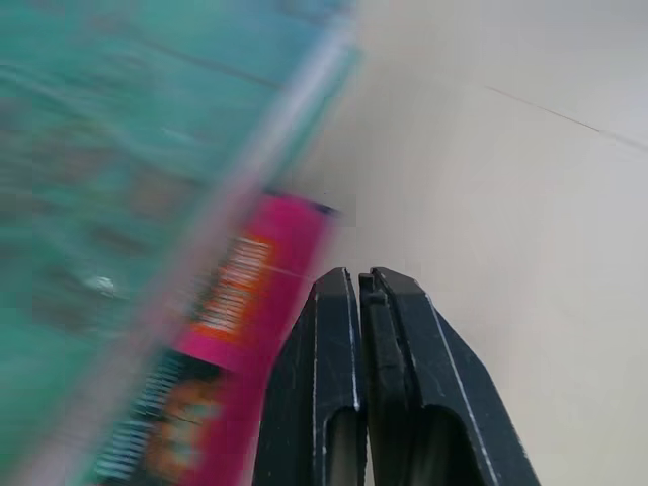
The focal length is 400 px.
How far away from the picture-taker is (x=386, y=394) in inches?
2.39

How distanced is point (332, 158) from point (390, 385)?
0.349 feet

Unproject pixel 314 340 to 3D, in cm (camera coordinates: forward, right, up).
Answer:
(6.5, -0.1, -1.6)

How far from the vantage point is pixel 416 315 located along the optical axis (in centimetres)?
7.0

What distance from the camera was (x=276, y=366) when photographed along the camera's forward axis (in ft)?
0.214

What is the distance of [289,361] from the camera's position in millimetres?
64

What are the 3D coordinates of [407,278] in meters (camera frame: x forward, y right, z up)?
(0.082, 0.018, -0.008)

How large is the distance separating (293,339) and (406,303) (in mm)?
22

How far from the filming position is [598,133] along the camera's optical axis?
0.186 metres

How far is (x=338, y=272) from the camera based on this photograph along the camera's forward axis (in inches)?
3.33

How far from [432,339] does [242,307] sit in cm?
6.8

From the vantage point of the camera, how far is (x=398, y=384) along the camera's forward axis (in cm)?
6.2

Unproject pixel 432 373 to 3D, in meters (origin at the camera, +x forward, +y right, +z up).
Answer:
(0.060, 0.017, -0.020)

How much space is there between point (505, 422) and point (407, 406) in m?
0.014

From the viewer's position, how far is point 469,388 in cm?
6.0

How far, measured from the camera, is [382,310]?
7.3 centimetres
